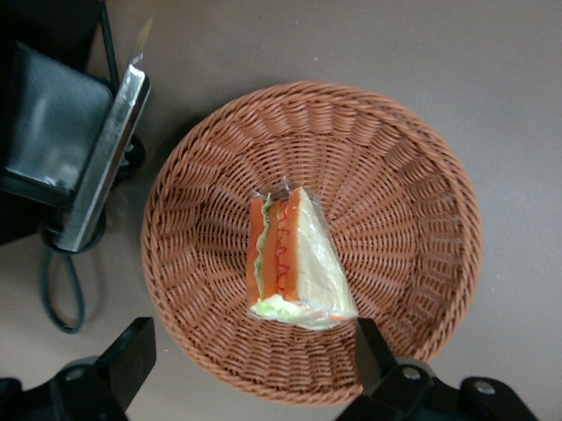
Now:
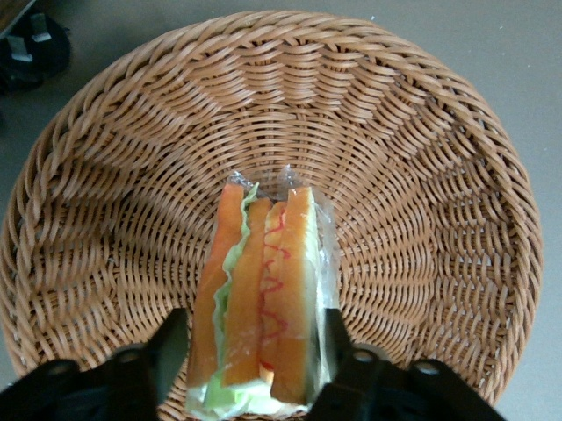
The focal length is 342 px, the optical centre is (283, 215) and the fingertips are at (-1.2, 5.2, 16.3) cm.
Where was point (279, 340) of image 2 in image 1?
[286, 275]
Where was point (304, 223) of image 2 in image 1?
[297, 211]
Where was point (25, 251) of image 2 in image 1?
[155, 240]
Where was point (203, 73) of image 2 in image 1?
[240, 125]
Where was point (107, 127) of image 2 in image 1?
[191, 166]
